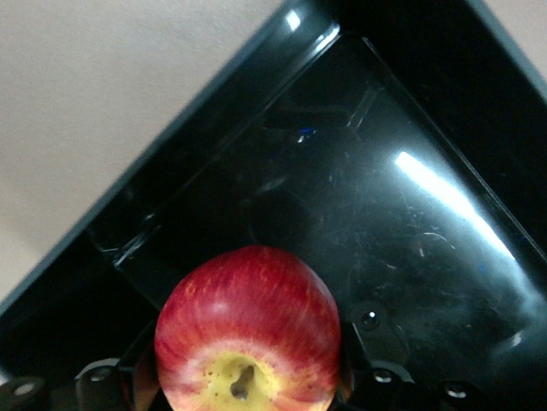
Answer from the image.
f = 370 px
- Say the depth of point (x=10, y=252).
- Approx. 26.7 cm
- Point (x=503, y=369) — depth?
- Approx. 24.5 cm
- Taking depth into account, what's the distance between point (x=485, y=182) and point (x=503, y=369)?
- Approx. 13.3 cm
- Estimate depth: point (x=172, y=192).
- Approx. 23.8 cm
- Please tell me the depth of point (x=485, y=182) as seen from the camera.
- Approx. 21.5 cm
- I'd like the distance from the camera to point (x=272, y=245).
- Approx. 24.1 cm
